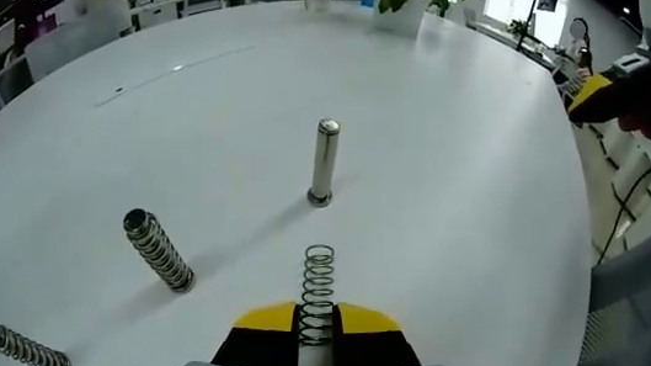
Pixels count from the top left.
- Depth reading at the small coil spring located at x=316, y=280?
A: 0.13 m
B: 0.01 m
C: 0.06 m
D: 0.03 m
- A
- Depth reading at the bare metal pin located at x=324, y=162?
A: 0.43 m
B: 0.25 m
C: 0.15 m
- C
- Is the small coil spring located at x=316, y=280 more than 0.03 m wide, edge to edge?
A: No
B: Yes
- A
